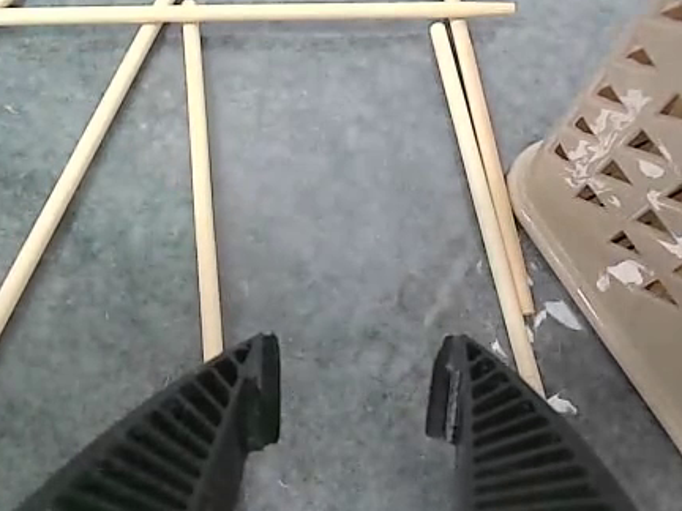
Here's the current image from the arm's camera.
Give me the direct distance from the point at (147, 193) to the grey mat at (319, 185). Reply in plain English.
=> As the crow flies, the point at (147, 193) to the grey mat at (319, 185) is 5 cm.
Give me the direct distance from the point at (250, 473) to the point at (419, 158). Reply in plain English.
=> As the crow flies, the point at (250, 473) to the point at (419, 158) is 11 cm.
Give me the direct distance from the point at (572, 221) to the point at (163, 221). Reply in plain English.
=> As the crow flies, the point at (572, 221) to the point at (163, 221) is 12 cm.
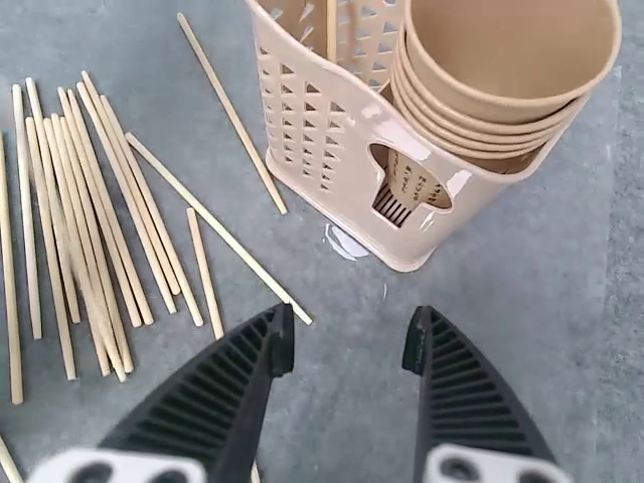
Give me the direct distance from the basket at (332, 151) to the point at (404, 207). Reply in plain English.
=> As the crow flies, the basket at (332, 151) to the point at (404, 207) is 5 cm.
Give me the direct distance from the point at (102, 292) to the point at (448, 340). Reply in plain English.
=> As the crow flies, the point at (102, 292) to the point at (448, 340) is 27 cm.
Give me the direct distance from the point at (170, 92) to the point at (68, 168). Reply in plain English.
=> As the crow flies, the point at (170, 92) to the point at (68, 168) is 10 cm.
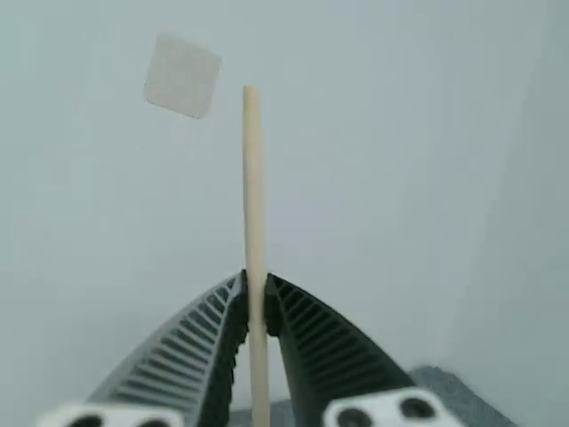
Give me the direct distance from the point at (154, 142) to the point at (317, 157). Reply in plain English.
=> As the crow flies, the point at (154, 142) to the point at (317, 157) is 17 cm.
Give me the direct distance from the point at (323, 254) to the point at (318, 241). Reply in plain English.
=> As the crow flies, the point at (323, 254) to the point at (318, 241) is 2 cm.
Give me the direct distance from the point at (46, 140) to the point at (221, 231). Reply in plain English.
=> As the crow flies, the point at (46, 140) to the point at (221, 231) is 17 cm.
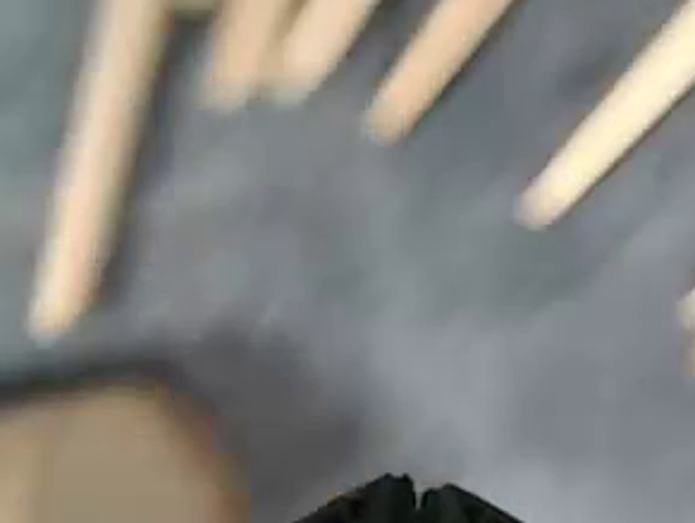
Give me the direct distance from the point at (146, 428) to the point at (380, 349). Reply in plain English.
=> As the crow flies, the point at (146, 428) to the point at (380, 349) is 3 cm.
Give me the direct distance from the point at (75, 211) to the point at (586, 290). Reply in plain English.
=> As the crow flies, the point at (75, 211) to the point at (586, 290) is 6 cm.
Give me the direct distance from the point at (142, 144) to the point at (638, 505). Reply in plain English.
=> As the crow flies, the point at (142, 144) to the point at (638, 505) is 8 cm.
